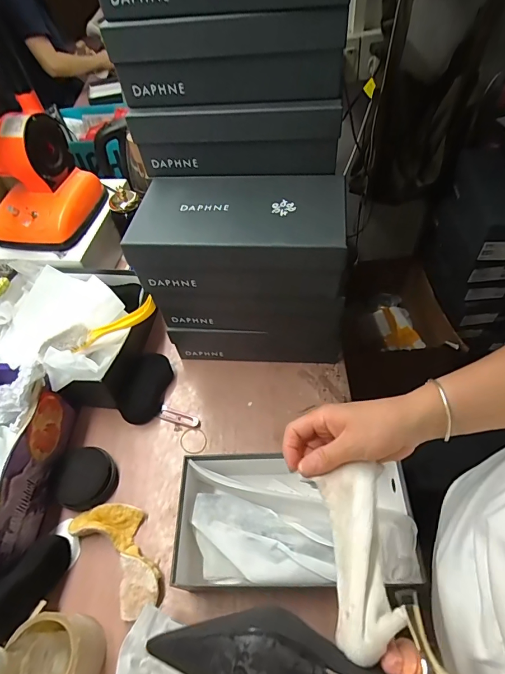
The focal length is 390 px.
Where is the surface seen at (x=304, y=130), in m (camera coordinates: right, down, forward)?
(0.070, -0.278, 0.523)

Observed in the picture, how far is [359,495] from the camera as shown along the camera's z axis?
1.098ft

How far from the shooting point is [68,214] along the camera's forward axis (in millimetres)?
810

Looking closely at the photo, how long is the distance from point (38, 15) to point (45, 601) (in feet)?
5.658

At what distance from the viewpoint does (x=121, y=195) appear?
32.79 inches

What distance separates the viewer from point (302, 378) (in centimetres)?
69.5

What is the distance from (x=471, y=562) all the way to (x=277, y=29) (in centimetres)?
58.8

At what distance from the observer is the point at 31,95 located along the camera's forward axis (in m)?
0.719

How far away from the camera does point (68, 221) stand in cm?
80.6

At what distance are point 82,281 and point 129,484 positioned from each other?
417mm

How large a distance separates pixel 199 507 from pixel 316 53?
0.593 metres

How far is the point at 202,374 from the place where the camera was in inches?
28.80

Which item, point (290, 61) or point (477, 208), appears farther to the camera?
point (477, 208)

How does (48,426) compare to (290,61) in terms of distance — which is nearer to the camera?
(290,61)

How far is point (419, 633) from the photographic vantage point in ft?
0.860

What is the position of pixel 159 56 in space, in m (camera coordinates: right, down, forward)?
(-0.118, -0.354, 0.489)

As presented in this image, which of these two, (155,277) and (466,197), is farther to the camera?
(466,197)

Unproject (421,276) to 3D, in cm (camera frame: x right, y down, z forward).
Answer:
(53.0, -18.9, 121.6)

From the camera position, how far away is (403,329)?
3.946 ft

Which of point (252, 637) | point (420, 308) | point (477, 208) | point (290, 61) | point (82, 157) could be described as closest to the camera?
point (252, 637)

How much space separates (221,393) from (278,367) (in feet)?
0.373

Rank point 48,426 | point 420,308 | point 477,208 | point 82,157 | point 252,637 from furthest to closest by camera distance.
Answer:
point 420,308 > point 82,157 > point 477,208 > point 48,426 > point 252,637

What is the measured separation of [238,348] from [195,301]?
0.138 m
